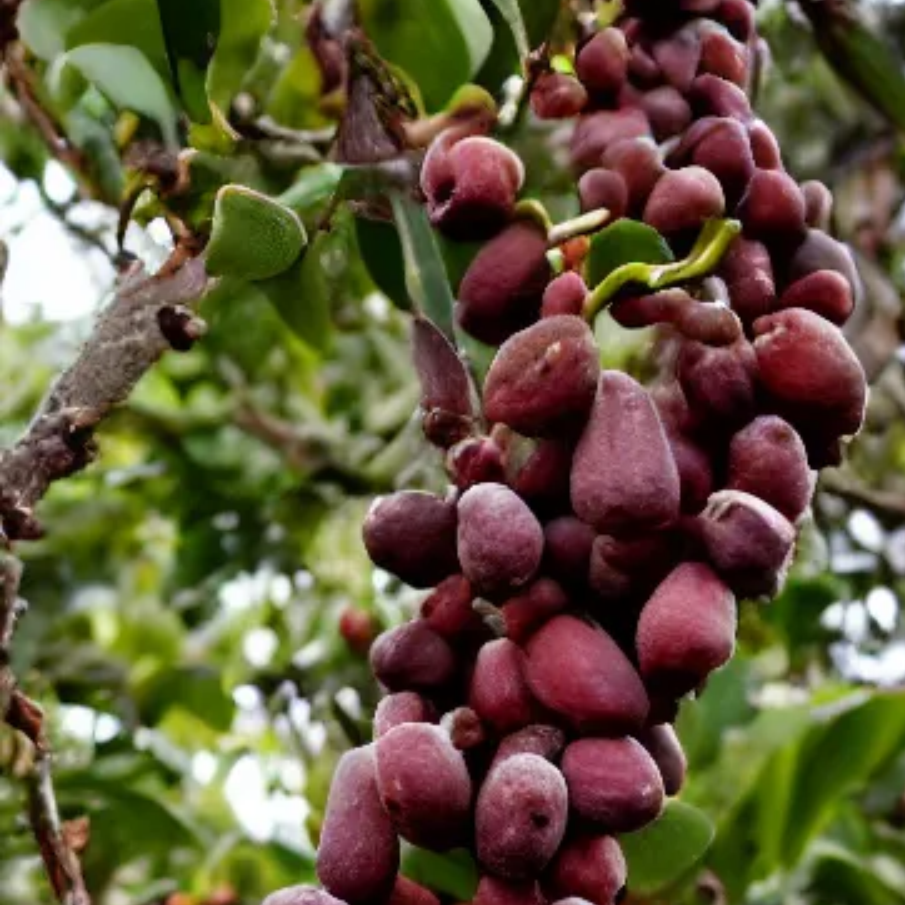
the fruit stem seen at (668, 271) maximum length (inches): 1.1
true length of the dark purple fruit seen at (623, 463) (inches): 1.0
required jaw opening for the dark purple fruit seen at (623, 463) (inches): 0.6
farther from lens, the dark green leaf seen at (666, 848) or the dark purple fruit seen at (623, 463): dark green leaf
